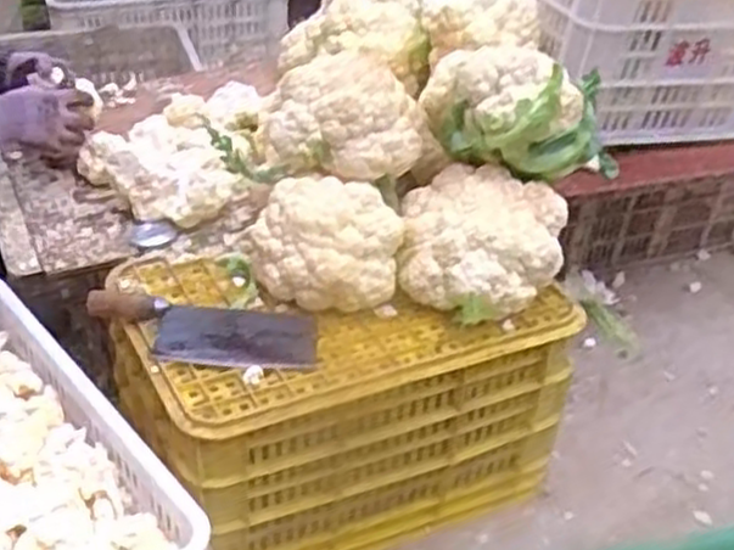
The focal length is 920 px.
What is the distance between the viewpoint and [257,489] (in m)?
1.01

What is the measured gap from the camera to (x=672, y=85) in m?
1.50

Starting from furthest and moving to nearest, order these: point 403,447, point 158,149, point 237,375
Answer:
1. point 158,149
2. point 403,447
3. point 237,375

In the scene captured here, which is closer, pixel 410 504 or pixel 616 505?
pixel 410 504

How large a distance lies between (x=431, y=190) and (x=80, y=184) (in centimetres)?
50.3

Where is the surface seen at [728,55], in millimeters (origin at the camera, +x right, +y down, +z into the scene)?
(521, -321, 1497)

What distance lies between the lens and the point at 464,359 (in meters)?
1.08

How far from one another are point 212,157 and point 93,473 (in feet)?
1.61

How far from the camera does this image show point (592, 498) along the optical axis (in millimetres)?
1304

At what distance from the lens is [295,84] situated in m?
1.11

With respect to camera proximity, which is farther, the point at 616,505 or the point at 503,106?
the point at 616,505

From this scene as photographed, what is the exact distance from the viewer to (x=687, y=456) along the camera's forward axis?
1.41m

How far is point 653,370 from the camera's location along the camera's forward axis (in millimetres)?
1546

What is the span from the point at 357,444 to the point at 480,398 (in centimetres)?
16.4

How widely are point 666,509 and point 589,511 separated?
11.5 cm

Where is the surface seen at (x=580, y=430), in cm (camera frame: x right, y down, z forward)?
(30.4, 22.9, 141.0)

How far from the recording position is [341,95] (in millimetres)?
1076

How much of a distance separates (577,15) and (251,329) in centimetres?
70.0

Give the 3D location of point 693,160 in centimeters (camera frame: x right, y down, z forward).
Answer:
(49.4, -17.5, 155.4)

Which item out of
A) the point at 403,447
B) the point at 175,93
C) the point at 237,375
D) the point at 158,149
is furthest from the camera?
the point at 175,93

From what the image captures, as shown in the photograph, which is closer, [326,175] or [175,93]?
[326,175]

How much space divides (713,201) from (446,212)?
0.85 meters

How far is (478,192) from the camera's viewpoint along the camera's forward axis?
3.725 ft
